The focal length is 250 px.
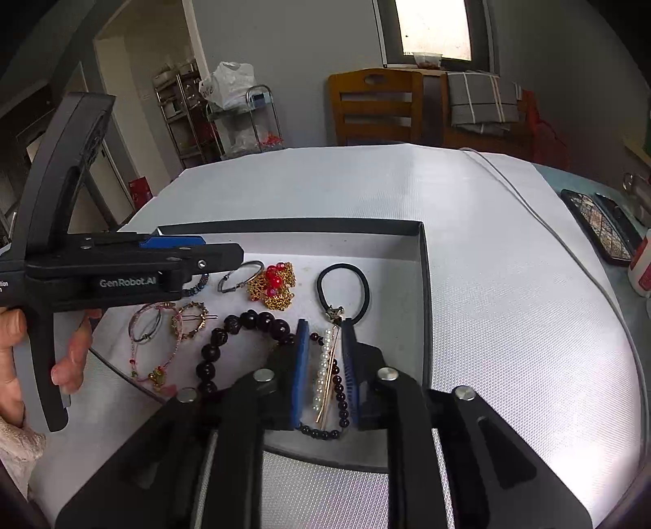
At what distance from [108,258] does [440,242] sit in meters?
0.246

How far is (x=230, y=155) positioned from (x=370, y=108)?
2.146ft

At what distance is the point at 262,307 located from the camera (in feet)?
0.641

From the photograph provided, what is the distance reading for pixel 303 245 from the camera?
0.223 m

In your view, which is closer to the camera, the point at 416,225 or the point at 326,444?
the point at 326,444

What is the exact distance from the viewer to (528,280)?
16.6cm

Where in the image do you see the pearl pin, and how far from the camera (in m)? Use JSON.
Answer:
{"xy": [325, 366], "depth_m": 0.147}

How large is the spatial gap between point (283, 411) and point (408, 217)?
234 millimetres

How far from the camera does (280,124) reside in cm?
109.6

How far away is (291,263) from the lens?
0.222m

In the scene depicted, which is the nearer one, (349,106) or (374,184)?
(374,184)

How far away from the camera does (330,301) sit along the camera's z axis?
0.190 metres

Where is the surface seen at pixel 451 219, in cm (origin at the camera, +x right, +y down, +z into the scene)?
(13.8, -5.1, 24.0)

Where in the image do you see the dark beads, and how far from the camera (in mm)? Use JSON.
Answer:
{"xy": [244, 325], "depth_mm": 176}

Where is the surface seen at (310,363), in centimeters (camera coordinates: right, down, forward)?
(-0.8, 6.3, 15.5)

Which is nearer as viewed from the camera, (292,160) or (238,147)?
(292,160)

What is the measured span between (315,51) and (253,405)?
1.244 m

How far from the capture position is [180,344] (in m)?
0.179

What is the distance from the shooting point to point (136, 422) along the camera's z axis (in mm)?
130
